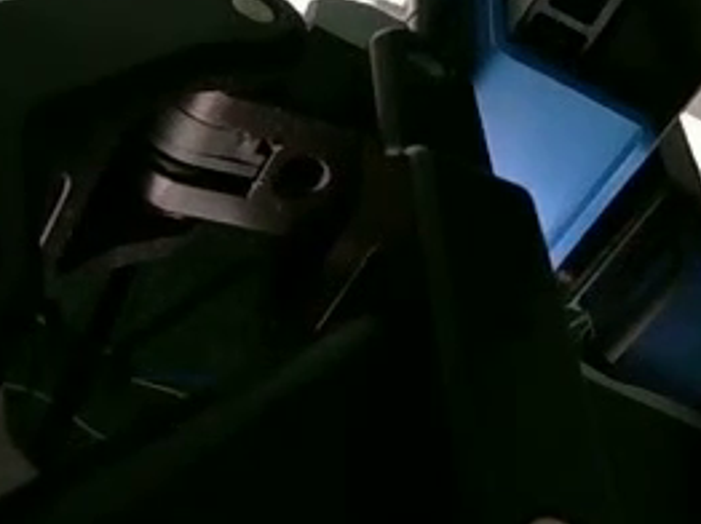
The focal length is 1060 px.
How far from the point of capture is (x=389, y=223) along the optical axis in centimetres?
9.5

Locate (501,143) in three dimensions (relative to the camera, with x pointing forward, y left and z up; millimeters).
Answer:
(126, -18, 14)

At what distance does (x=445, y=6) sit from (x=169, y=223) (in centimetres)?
4.7

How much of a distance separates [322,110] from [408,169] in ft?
0.061

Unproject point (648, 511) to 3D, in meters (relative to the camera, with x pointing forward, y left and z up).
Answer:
(0.084, -0.023, -0.019)

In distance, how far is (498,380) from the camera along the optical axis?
0.256 feet

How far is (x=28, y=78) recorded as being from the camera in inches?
3.45

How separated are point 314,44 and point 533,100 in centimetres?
2.6

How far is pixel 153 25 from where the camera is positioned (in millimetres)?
100

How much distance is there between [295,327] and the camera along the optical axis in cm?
10.4

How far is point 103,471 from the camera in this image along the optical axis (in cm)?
6.9

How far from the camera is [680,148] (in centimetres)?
13.6

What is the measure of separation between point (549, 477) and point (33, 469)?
0.112 feet

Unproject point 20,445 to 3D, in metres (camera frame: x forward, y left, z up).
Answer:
(0.075, 0.022, -0.012)

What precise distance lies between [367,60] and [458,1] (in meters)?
0.021

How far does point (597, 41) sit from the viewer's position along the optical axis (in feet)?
0.391

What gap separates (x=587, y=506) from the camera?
7.2 cm
